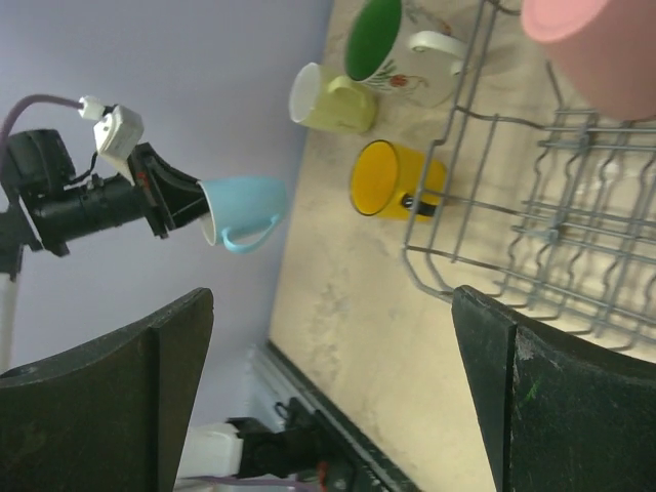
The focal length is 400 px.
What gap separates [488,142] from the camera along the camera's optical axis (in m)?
0.408

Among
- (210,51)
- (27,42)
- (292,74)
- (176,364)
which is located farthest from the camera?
(292,74)

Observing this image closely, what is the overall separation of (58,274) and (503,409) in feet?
2.413

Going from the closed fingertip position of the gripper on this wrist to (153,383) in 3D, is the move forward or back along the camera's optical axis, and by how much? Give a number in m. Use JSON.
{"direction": "back", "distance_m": 0.049}

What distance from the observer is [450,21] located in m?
0.499

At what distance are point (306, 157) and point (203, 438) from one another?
507 mm

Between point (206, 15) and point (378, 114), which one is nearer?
point (378, 114)

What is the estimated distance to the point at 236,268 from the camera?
2.653 ft

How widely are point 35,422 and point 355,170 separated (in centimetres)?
45.9

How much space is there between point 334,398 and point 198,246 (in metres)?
0.374

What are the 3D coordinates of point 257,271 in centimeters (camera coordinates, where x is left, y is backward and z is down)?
(15.9, -83.5, 4.1)

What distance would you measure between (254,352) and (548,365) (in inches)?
33.17

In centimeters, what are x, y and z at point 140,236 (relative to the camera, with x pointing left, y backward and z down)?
(34.0, -70.2, -2.7)

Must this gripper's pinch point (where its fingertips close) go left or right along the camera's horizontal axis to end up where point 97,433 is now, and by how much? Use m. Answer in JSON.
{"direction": "left", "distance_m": 0.045}

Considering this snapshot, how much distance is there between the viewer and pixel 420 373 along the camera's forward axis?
49.1 cm

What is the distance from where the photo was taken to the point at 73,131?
0.618m

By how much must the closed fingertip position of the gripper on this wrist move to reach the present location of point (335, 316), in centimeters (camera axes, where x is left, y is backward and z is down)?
(-0.3, -50.2, 8.9)

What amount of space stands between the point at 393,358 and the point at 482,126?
1.006 ft

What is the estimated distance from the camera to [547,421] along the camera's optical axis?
83mm

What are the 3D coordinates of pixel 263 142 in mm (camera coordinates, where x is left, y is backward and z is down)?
(138, -781, -211)

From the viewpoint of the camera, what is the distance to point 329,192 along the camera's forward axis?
69.8 cm

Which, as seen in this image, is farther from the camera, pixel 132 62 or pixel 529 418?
pixel 132 62

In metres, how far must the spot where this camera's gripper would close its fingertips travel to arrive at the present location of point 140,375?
0.072

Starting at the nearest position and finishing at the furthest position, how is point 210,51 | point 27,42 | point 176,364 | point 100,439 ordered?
point 100,439, point 176,364, point 27,42, point 210,51

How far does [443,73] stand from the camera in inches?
18.13

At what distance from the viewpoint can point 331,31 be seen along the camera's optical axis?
744 mm
